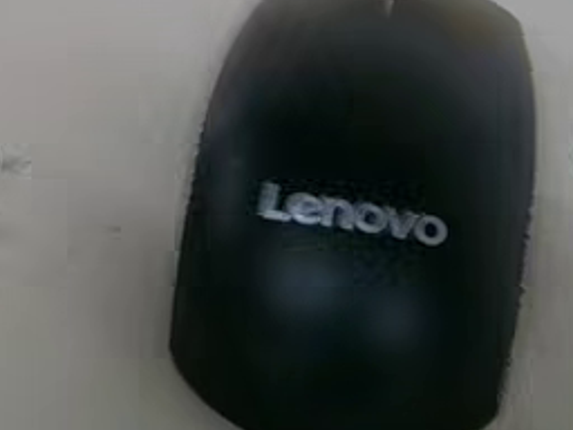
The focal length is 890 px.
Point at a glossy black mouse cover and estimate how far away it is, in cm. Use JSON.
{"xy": [348, 281], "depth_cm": 13.0}
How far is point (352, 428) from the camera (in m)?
0.13
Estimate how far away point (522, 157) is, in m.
0.16
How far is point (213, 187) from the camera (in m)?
0.15
